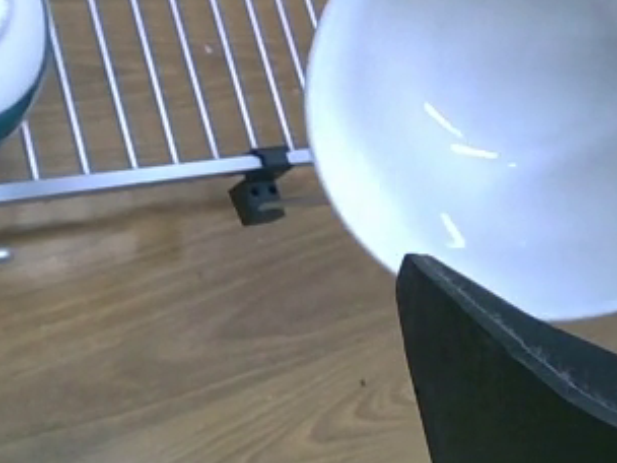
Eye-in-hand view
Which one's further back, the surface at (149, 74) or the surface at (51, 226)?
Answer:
surface at (149, 74)
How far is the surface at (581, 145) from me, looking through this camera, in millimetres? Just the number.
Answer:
237
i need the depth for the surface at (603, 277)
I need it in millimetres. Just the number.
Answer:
220
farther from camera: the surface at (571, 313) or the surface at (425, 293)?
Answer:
surface at (571, 313)
